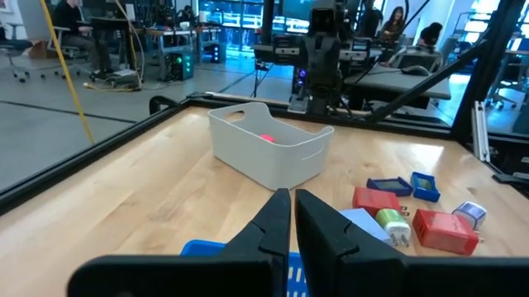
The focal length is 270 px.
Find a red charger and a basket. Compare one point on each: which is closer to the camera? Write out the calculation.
Red charger: at (445, 232), depth ≈ 32.2 cm
Basket: at (282, 163), depth ≈ 39.0 cm
Compare the depths: 32.2 < 39.0
Closer: red charger
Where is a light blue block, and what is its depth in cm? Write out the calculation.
Pixel: (357, 214)
Edge pixels: (349, 209), (389, 237)
Span in pixels = √((389 − 349)² + (237 − 209)²) = 49 px
Actual span ≈ 5.6 cm
Distance = focal length × actual span / span in pixels = 270 × 5.6 / 49 = 30.9 cm
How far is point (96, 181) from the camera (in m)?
0.405
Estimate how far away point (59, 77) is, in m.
4.420
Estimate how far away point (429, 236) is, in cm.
32.7
